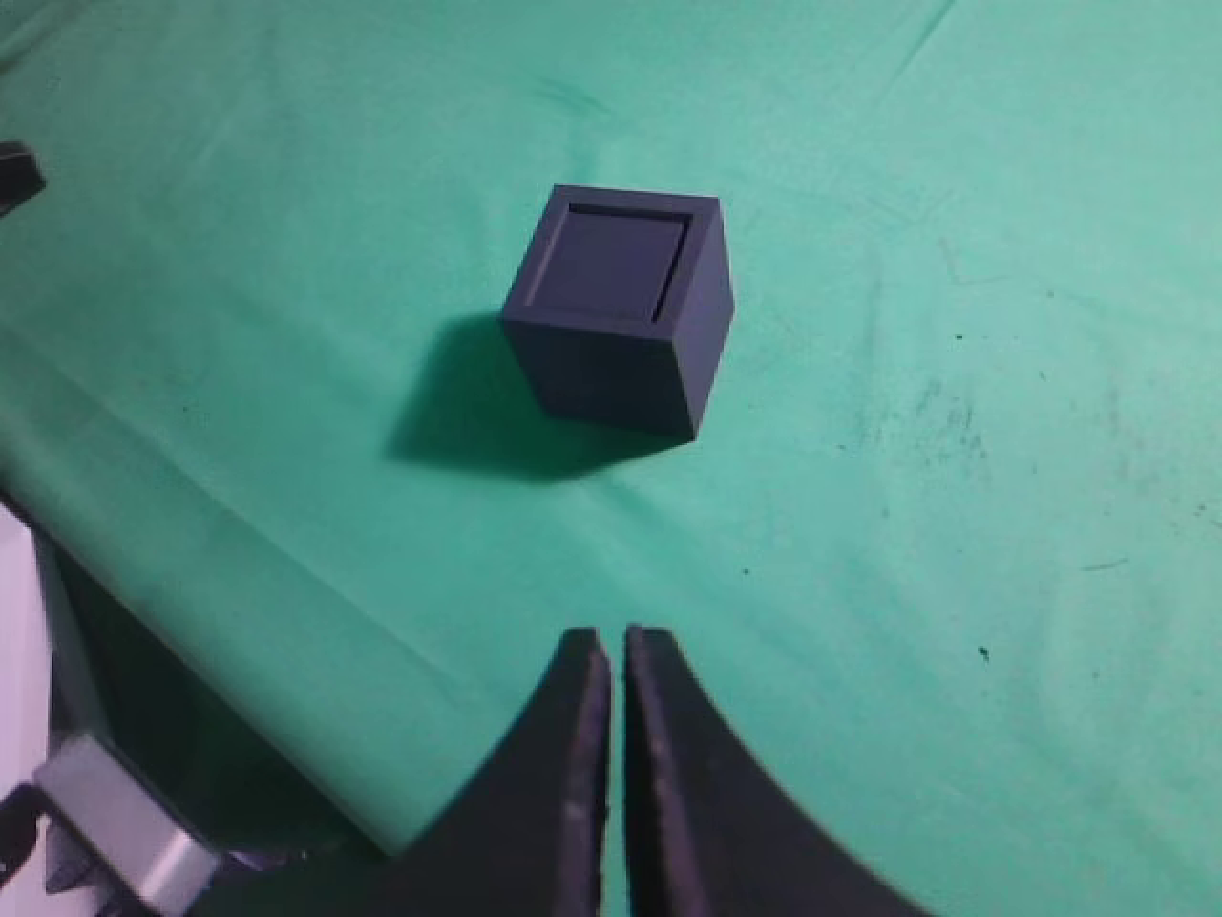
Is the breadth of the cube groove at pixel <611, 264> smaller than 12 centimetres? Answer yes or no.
yes
